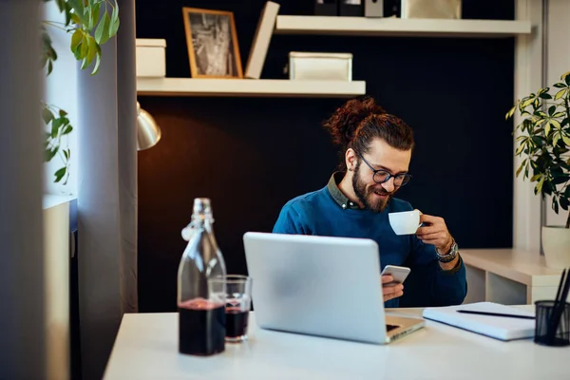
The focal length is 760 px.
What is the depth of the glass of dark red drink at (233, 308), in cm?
164.1
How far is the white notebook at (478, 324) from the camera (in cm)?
180.2
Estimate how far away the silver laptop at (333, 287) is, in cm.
166.3
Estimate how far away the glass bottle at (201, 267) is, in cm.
152.1
